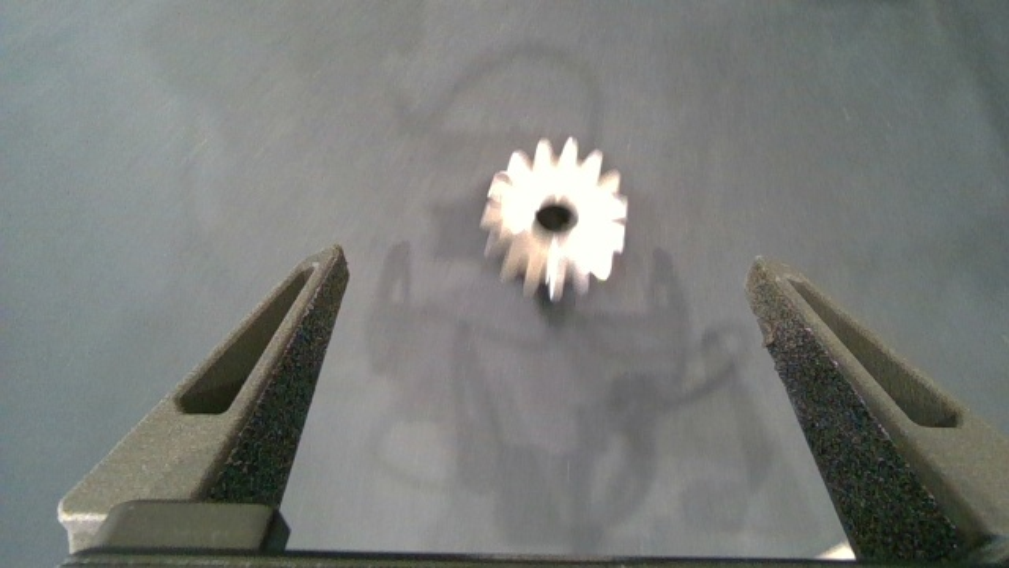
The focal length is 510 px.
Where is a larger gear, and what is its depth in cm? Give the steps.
Position in the image: (555, 213)
Endpoints: (484, 210), (623, 225)
Apparent size = sqrt((623 - 484)^2 + (225 - 210)^2) = 140 px
Physical size: about 5.0 cm
Distance = focal length * physical size / apparent size = 510 * 5.0 / 140 = 18.2 cm
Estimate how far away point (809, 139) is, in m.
0.208
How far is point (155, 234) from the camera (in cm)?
20.5
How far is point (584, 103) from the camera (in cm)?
20.2
